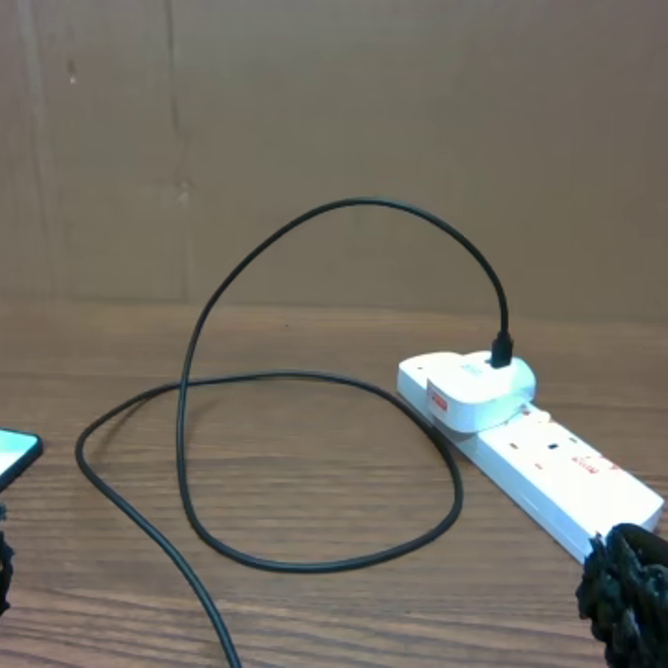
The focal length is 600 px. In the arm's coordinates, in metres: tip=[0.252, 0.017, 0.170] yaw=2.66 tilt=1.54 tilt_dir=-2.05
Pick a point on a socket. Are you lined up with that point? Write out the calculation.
Socket: at (537, 455)
Spot straight below the gripper: below the picture
Error right in the picture ≈ 0.139 m
Error up in the picture ≈ 0.229 m
Picture right, in the arm's axes = (cos(yaw), sin(yaw)) = (cos(2.66), sin(2.66)) = (-0.886, 0.463)
Picture up, in the arm's axes = (-sin(yaw), cos(yaw)) = (-0.463, -0.886)
Move = error right * picture right + error up * picture up = 0.139 * (-0.886, 0.463) + 0.229 * (-0.463, -0.886) = (-0.229, -0.139) m
Target = tip + move = (0.252, 0.017) + (-0.229, -0.139) = (0.023, -0.122) m
Length of the move = sqrt((-0.229)^2 + (-0.139)^2) = 0.268 m
Lined up (within 0.02 m)? 0.268 >= 0.02, so no
